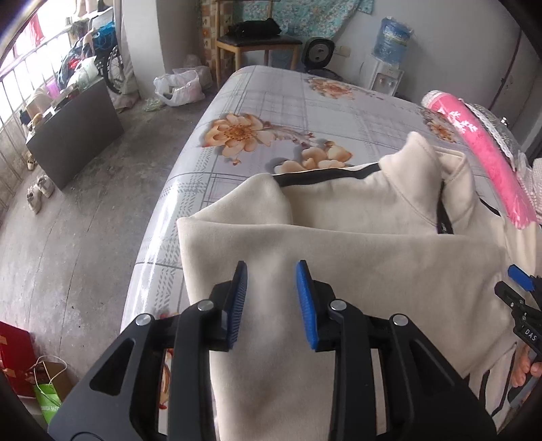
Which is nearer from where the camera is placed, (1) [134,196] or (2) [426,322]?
(2) [426,322]

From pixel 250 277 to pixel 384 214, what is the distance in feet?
0.47

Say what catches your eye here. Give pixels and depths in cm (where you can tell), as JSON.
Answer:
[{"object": "concrete floor", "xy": [85, 210]}, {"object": "grey floral sheet", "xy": [271, 112], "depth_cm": 27.1}, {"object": "dark cabinet", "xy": [75, 132]}]

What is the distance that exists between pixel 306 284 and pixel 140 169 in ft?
3.26

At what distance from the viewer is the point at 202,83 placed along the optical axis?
1107 mm

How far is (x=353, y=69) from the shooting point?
54.55 inches

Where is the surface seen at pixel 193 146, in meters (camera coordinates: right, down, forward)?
(-0.095, -0.085, 0.228)

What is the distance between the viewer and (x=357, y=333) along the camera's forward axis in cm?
6.1

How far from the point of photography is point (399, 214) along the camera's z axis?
0.609 ft

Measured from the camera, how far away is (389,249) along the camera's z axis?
0.519 ft

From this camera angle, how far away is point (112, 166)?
0.82 metres

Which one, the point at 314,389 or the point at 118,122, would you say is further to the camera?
the point at 118,122

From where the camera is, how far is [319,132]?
0.26 m

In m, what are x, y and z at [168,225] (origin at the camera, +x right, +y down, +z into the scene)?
(-0.092, 0.008, 0.168)

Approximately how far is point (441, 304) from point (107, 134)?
1.44 meters

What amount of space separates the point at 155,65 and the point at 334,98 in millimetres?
1364

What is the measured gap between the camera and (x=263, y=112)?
26.8 centimetres

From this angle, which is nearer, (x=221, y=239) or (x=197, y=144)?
(x=221, y=239)
